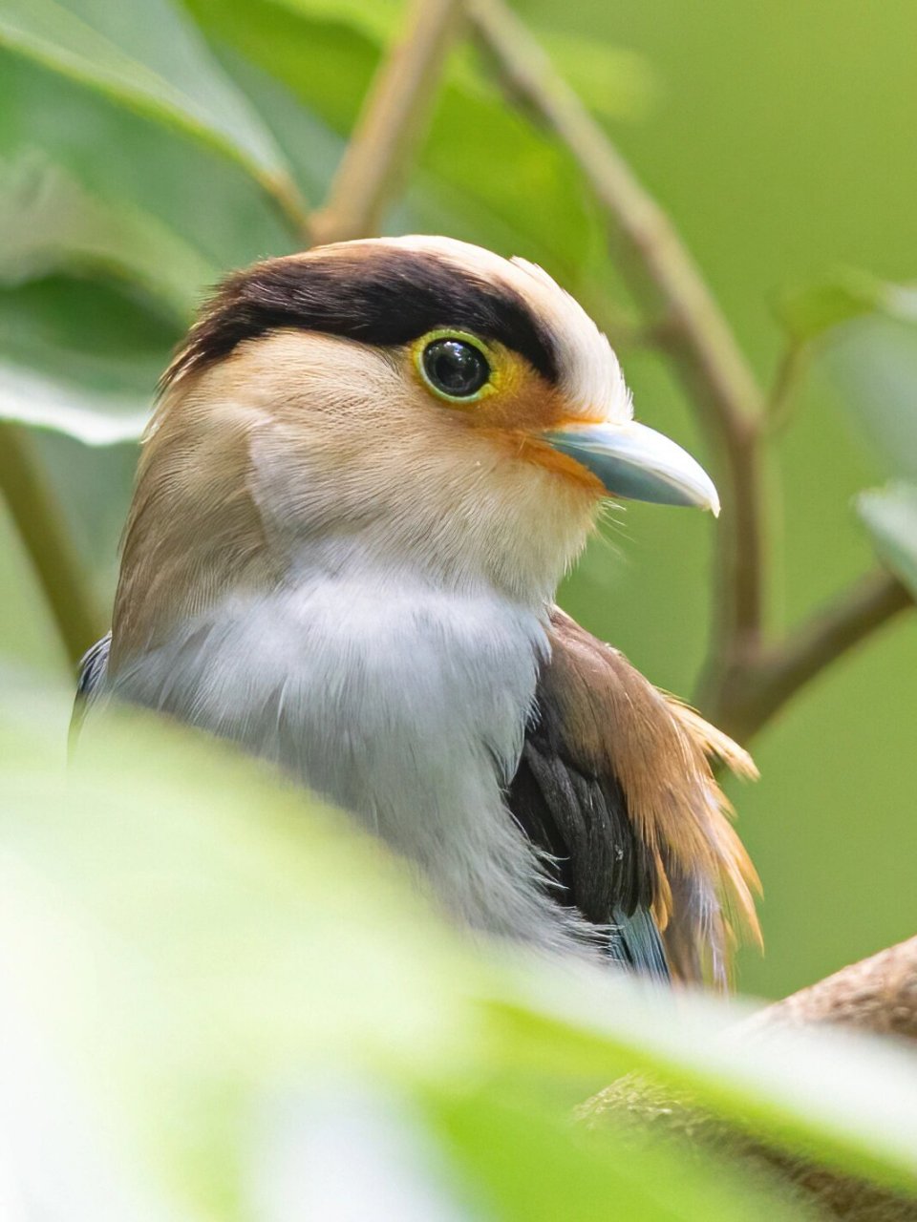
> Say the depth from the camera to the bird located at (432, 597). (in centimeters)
19.6 centimeters
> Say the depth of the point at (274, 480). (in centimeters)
19.5 centimeters
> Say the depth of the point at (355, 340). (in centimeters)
20.1 centimeters
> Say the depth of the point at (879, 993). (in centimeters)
14.3 centimeters
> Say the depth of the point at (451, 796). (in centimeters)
18.6 centimeters
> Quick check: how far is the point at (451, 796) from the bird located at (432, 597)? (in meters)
0.019 meters
